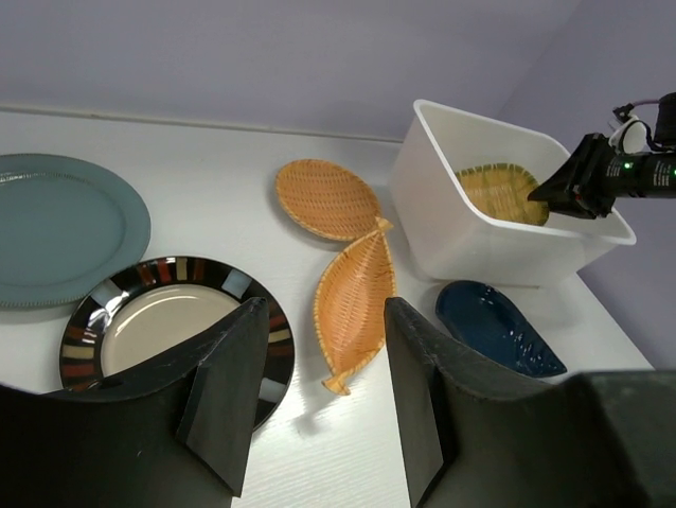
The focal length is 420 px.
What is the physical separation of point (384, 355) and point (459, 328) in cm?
11.9

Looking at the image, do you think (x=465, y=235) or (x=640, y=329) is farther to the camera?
(x=640, y=329)

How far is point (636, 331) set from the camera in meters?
0.747

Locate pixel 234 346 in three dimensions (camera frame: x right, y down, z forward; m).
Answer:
(-0.026, 0.023, 0.105)

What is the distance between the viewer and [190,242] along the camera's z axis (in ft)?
1.706

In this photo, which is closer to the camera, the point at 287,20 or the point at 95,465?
the point at 95,465

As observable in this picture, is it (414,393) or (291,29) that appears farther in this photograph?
(291,29)

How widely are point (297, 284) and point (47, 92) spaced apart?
1.436ft

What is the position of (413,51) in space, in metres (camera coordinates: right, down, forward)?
(0.138, -0.368, 0.752)

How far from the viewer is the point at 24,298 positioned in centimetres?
39.0

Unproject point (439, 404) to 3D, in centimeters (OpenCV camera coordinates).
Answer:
(1.7, 2.6, 7.0)

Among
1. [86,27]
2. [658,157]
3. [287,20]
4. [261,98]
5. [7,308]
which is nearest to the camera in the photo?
[7,308]

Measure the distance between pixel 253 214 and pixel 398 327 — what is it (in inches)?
19.75

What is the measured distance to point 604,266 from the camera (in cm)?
79.4

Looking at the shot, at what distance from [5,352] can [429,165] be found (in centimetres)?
52.4

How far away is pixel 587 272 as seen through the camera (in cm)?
81.8

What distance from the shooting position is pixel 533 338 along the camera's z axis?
59.9 centimetres

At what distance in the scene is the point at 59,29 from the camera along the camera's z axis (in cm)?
52.1

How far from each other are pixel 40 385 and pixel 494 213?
2.044 feet

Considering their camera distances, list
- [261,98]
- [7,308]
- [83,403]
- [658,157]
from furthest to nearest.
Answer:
[261,98]
[658,157]
[7,308]
[83,403]

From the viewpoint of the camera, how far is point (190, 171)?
23.62 inches

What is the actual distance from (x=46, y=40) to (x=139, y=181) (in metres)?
0.204

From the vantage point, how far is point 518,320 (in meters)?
0.612
